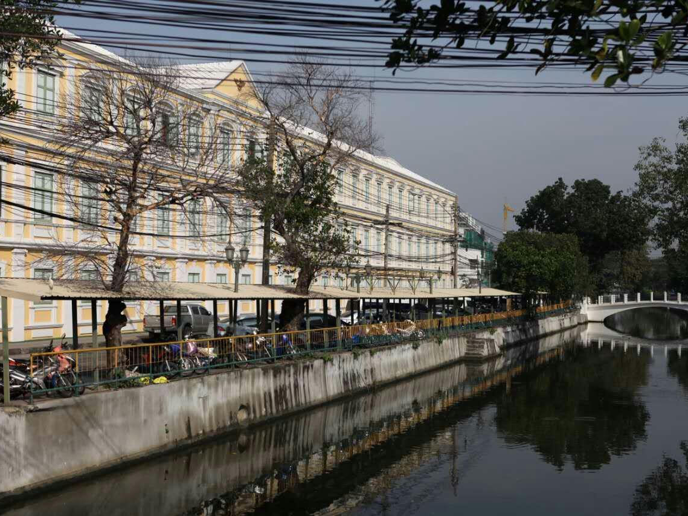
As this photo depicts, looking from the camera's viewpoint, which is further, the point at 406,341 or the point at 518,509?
the point at 406,341

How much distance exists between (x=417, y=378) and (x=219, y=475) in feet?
60.4

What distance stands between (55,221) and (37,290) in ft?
58.0

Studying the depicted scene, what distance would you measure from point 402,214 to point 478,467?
44.1m

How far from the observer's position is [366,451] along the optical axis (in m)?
20.9

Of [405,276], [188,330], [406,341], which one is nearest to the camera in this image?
[188,330]

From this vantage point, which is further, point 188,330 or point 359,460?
point 188,330

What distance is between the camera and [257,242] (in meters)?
45.1

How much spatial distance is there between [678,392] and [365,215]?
90.9 ft

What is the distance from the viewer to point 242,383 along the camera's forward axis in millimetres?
21532

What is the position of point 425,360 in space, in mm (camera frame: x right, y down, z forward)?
(3929, 4933, 36460)

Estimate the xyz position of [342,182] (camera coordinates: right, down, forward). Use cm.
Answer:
(-8, -527, 5313)

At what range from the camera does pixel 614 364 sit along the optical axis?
4492cm

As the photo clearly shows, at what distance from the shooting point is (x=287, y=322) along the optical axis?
28525 millimetres

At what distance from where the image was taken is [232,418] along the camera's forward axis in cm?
2083

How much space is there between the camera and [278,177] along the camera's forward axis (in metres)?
29.1

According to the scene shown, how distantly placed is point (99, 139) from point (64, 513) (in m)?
10.8

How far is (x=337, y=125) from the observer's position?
97.0 feet

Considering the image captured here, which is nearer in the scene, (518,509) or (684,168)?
(518,509)

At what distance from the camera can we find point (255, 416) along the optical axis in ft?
71.9

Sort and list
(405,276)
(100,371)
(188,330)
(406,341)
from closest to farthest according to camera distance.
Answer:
(100,371) → (188,330) → (406,341) → (405,276)

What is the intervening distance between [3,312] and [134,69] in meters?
10.6

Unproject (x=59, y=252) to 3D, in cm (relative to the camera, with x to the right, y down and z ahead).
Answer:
(-892, -18, 2386)
